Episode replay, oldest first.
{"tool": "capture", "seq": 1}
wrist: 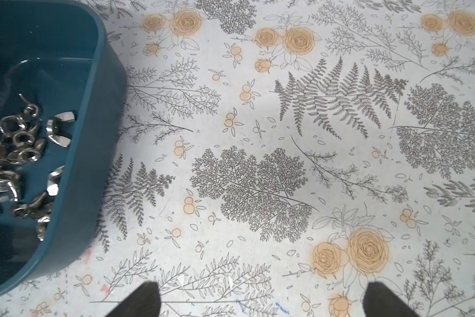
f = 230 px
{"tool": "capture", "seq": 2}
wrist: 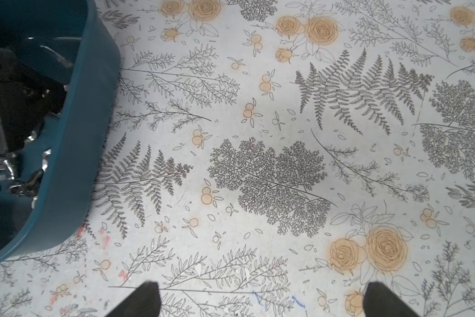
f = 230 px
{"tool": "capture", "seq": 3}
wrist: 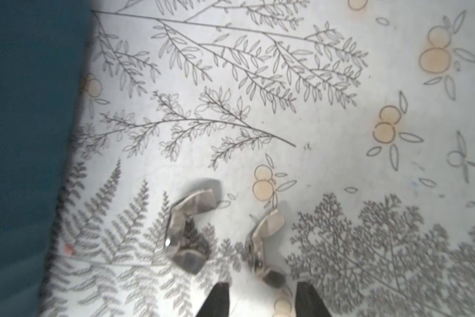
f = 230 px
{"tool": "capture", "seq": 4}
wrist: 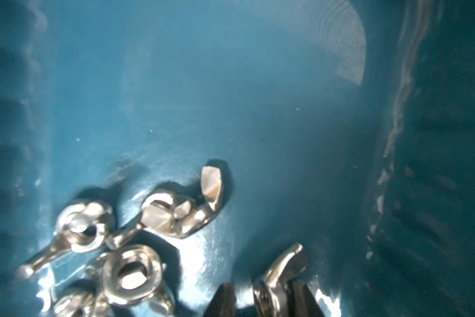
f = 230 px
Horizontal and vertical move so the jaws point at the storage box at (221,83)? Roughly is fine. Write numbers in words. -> Left two centimetres, up seven centimetres
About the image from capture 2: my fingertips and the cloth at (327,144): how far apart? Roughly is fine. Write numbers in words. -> Eighteen centimetres
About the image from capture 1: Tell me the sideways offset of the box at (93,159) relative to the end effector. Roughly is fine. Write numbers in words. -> Left fifteen centimetres
